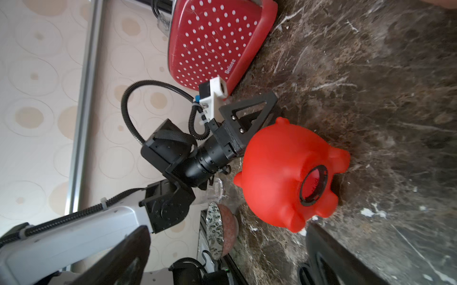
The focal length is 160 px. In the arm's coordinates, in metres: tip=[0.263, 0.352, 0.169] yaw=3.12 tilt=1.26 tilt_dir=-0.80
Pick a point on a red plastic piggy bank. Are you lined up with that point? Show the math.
Red plastic piggy bank: pixel (291, 163)
Spot straight below the gripper: (373, 216)
Error right in the picture ≈ -0.011 m
Error up in the picture ≈ 0.045 m
Picture right, in the arm's axes = (cos(yaw), sin(yaw)) = (cos(3.12), sin(3.12)) = (-1.000, 0.022)
Picture up, in the arm's axes = (-sin(yaw), cos(yaw)) = (-0.022, -1.000)
Move = error right * picture right + error up * picture up = -0.011 * (-1.000, 0.022) + 0.045 * (-0.022, -1.000) = (0.010, -0.045) m
Goal = tip + move = (0.263, 0.352) + (0.010, -0.045) = (0.273, 0.307) m
Length of the move = sqrt(0.010^2 + (-0.045)^2) = 0.046 m
Lined up (within 0.02 m)? 0.046 >= 0.02, so no
